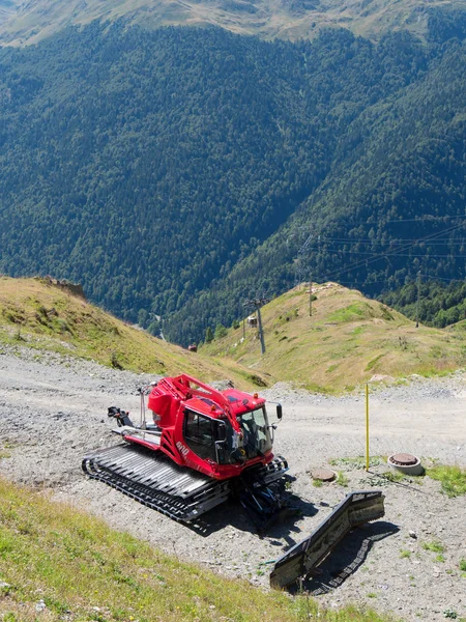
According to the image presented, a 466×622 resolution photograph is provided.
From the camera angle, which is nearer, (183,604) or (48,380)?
(183,604)

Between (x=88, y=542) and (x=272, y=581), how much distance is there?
4026 millimetres

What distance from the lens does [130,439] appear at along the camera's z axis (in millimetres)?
18781

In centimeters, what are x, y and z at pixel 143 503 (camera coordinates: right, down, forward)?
(-242, 519, 1622)

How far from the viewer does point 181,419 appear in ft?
55.0

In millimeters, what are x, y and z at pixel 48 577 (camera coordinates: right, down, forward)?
(-2894, 4174, 9391)

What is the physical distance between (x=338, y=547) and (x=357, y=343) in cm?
4927

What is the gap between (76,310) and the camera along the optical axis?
39.6 metres

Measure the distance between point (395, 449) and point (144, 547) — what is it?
10.5 meters

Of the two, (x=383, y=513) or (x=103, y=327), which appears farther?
(x=103, y=327)

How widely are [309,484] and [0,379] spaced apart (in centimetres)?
1541

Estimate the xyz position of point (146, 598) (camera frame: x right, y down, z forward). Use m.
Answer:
(-1.46, 4.84, 10.10)

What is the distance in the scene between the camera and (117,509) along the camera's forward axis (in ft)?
52.5

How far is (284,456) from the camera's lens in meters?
19.9

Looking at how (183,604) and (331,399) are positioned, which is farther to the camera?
(331,399)

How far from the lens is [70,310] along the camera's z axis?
3922cm

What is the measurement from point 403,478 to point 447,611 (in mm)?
6021

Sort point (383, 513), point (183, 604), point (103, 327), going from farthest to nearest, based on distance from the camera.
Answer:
1. point (103, 327)
2. point (383, 513)
3. point (183, 604)

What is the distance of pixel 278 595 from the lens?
12625 millimetres

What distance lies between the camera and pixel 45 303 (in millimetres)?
38562

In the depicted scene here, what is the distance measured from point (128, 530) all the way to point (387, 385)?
18.6 m

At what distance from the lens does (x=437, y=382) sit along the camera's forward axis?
29.9 meters

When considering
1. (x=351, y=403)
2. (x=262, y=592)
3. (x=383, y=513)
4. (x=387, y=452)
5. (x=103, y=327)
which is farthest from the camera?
(x=103, y=327)
